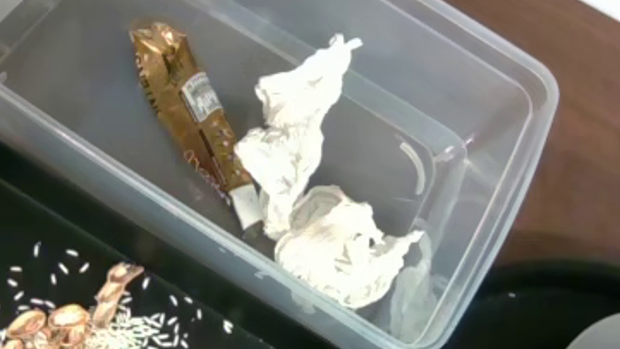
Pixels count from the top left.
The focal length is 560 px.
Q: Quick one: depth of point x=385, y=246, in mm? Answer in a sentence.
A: From the lens, point x=385, y=246 is about 349 millimeters away.
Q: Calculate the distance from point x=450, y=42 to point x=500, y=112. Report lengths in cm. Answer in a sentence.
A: The vector from point x=450, y=42 to point x=500, y=112 has a length of 5.3 centimeters.
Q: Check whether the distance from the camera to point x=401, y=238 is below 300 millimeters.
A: no
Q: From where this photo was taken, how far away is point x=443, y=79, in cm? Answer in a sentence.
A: Relative to the camera, point x=443, y=79 sits at a depth of 37.1 centimeters.
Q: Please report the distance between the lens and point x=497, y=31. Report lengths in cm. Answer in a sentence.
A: The estimated depth of point x=497, y=31 from the camera is 48.5 centimeters.
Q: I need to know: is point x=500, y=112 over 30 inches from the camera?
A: no
